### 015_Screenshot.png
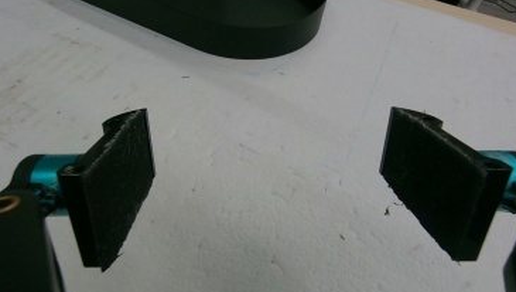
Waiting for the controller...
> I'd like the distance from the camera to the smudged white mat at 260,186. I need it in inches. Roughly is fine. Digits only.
7
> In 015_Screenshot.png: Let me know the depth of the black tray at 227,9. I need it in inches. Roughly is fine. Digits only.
12
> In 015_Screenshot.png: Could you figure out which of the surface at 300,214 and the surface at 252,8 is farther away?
surface at 252,8
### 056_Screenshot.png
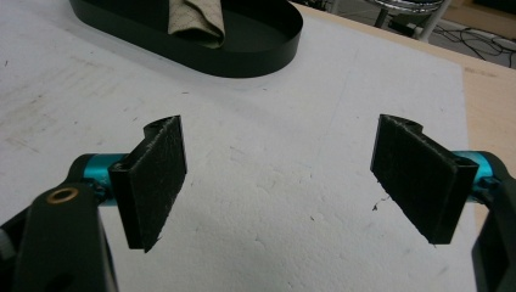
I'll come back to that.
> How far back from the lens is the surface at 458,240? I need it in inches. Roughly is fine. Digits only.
7
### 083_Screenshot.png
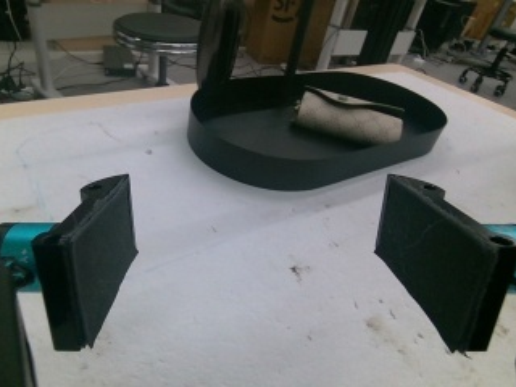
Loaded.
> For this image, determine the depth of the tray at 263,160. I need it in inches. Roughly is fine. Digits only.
10
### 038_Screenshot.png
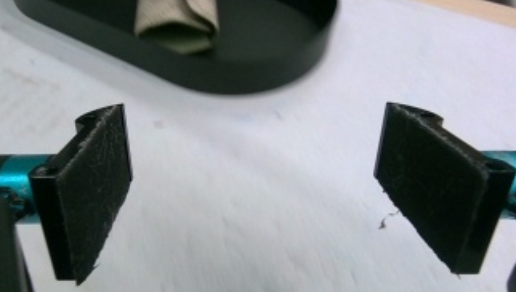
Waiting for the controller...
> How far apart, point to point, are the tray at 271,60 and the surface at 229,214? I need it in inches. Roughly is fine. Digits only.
4
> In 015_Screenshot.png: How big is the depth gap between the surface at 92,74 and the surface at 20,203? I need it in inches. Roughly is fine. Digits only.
6
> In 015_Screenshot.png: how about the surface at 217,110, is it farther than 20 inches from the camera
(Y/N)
N.
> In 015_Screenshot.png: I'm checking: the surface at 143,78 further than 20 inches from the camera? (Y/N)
N.
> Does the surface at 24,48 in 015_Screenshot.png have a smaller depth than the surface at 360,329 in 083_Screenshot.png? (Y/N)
N.
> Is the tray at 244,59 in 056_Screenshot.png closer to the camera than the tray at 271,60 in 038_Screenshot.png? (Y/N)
N.
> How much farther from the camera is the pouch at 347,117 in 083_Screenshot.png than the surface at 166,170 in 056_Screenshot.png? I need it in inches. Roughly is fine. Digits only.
10
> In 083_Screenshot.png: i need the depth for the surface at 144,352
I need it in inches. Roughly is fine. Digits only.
6
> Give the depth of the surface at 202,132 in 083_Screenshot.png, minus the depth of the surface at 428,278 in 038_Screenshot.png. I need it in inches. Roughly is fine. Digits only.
4
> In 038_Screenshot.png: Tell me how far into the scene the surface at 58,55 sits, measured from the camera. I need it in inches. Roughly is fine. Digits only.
10
